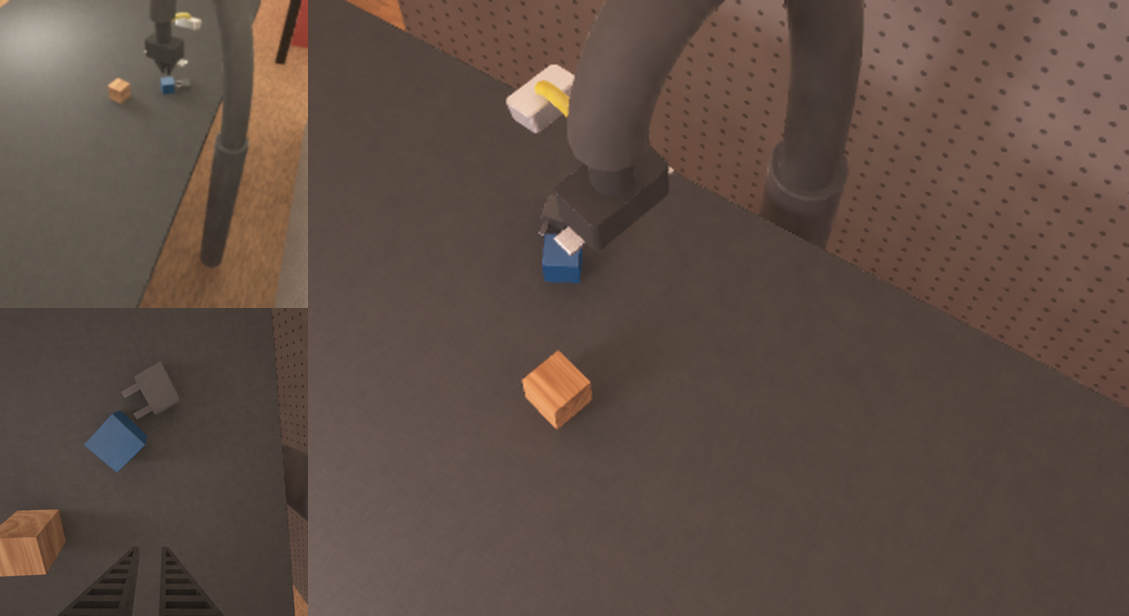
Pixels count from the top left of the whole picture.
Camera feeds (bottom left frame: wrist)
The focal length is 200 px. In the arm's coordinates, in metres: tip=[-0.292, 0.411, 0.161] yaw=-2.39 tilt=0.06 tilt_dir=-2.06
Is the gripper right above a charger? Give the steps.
Charger: at (154, 390)
Spot straight below the gripper: (153, 480)
Error right in the picture ≈ 0.003 m
Error up in the picture ≈ 0.097 m
Picture right, in the arm's axes = (cos(yaw), sin(yaw)) = (cos(-2.39), sin(-2.39)) = (-0.731, -0.683)
Picture up, in the arm's axes = (-sin(yaw), cos(yaw)) = (0.683, -0.731)
Move = error right · picture right + error up · picture up = 0.003 · (-0.731, -0.683) + 0.097 · (0.683, -0.731) = (0.064, -0.073) m
Goal = tip + move = (-0.292, 0.411) + (0.064, -0.073) = (-0.228, 0.338) m
Length of the move = √(0.064² + (-0.073)²) = 0.097 m
Lined up (within 0.02 m)? 0.097 ≥ 0.02, so no
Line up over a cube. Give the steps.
Cube: at (117, 441)
Spot straight below the gripper: (153, 480)
Error right in the picture ≈ -0.029 m
Error up in the picture ≈ 0.055 m
Picture right, in the arm's axes = (cos(yaw), sin(yaw)) = (cos(-2.39), sin(-2.39)) = (-0.731, -0.683)
Picture up, in the arm's axes = (-sin(yaw), cos(yaw)) = (0.683, -0.731)
Move = error right · picture right + error up · picture up = -0.029 · (-0.731, -0.683) + 0.055 · (0.683, -0.731) = (0.059, -0.020) m
Goal = tip + move = (-0.292, 0.411) + (0.059, -0.020) = (-0.233, 0.391) m
Length of the move = √(0.059² + (-0.020)²) = 0.062 m
Lined up before the move (within 0.02 m)? 0.062 ≥ 0.02, so no
